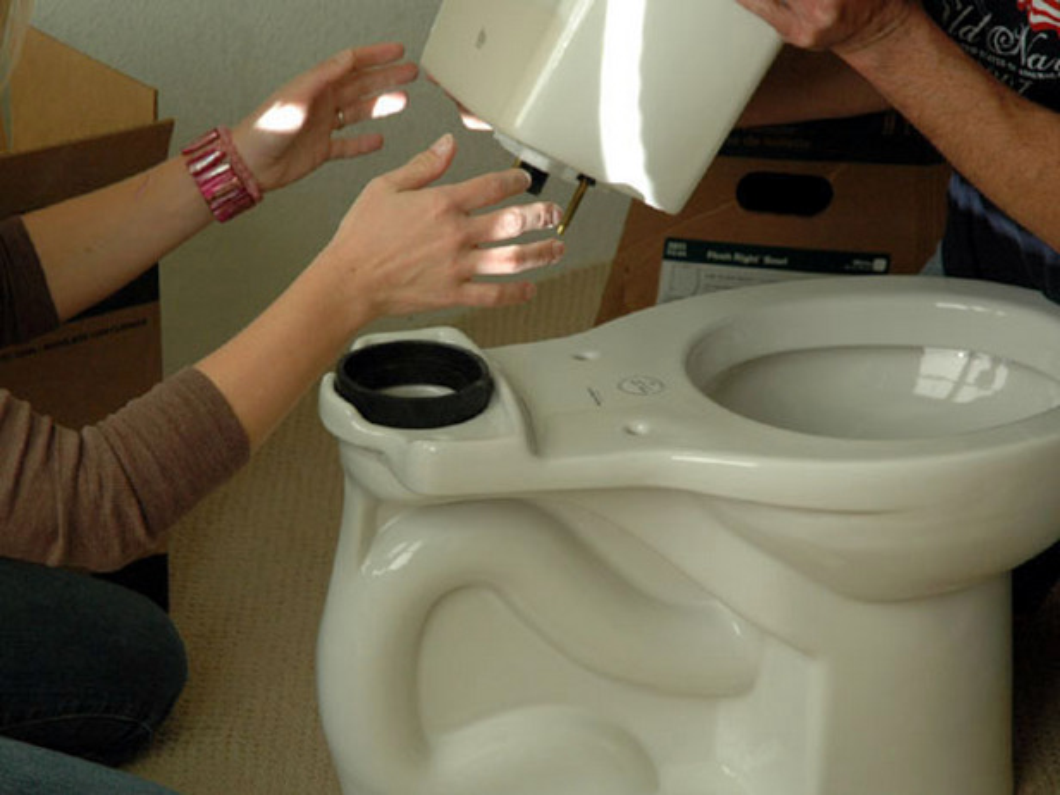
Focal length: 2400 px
Q1. Find the depth of the point at x=957, y=682. Roughly is fine. Tell me briefly.
A1. About 6 feet from the camera.

Q2. Estimate the distance between the camera and the black rubber gasket. Roughly is fine. Tell me briefly.
A2. 6 feet or so.

Q3. Need depth of the point at x=902, y=7 from the camera. Roughly is fine. Tell me briefly.
A3. Looks like 6 feet.

